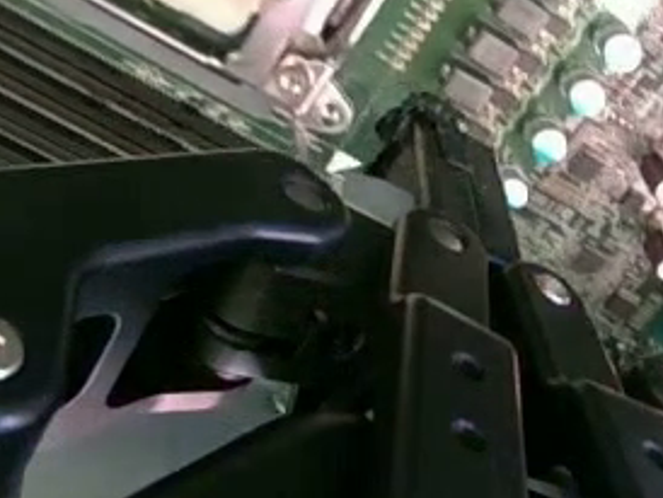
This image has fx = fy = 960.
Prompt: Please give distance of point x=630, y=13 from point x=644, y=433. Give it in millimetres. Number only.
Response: 137

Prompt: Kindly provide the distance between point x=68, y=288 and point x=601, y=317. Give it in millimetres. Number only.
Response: 192

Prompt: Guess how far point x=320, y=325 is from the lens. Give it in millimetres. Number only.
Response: 112

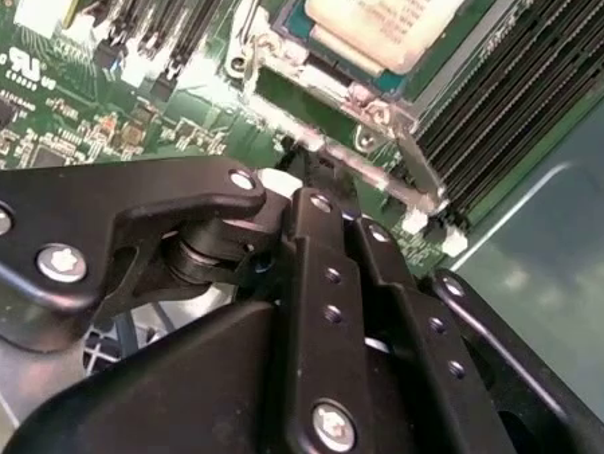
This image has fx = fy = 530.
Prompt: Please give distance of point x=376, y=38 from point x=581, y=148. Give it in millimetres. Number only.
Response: 89

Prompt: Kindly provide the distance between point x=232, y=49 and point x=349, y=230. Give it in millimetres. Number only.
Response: 86

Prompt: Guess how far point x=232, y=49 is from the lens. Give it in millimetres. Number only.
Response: 180

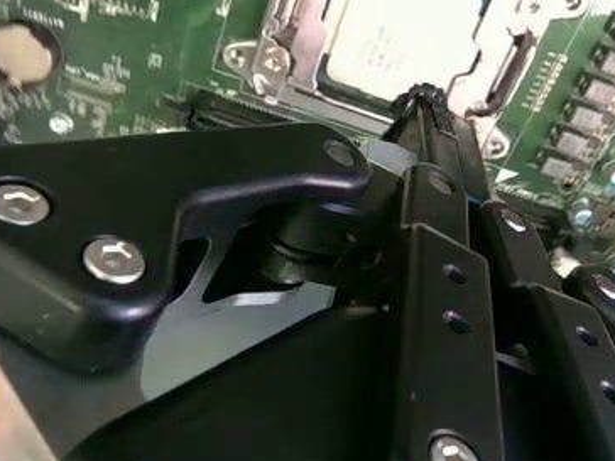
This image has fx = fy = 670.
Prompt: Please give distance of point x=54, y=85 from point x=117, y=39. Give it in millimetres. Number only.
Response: 30

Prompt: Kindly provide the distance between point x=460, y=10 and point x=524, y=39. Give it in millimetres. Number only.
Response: 25

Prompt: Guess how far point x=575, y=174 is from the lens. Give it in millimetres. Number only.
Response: 235

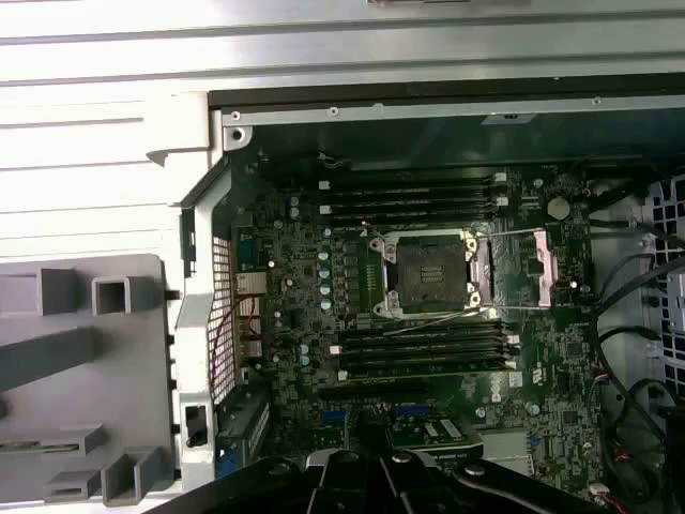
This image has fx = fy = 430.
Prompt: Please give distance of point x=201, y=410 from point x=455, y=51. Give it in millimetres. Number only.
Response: 365

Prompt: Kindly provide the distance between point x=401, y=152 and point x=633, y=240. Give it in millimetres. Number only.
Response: 240

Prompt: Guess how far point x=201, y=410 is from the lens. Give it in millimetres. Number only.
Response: 210

